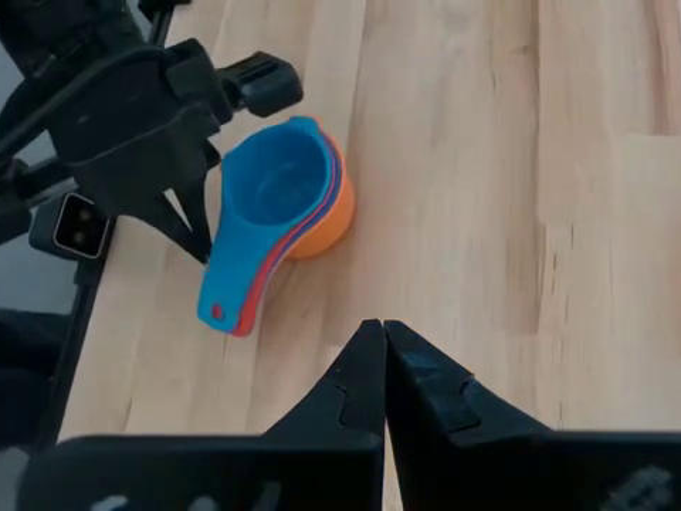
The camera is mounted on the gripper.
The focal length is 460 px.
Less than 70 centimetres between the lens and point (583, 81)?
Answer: yep
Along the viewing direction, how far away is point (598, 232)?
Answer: 29.3 centimetres
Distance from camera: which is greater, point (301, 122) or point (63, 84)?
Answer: point (301, 122)
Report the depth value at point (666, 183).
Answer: 29.1 centimetres
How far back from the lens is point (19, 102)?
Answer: 19.7 centimetres
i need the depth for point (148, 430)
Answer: 32.8 centimetres
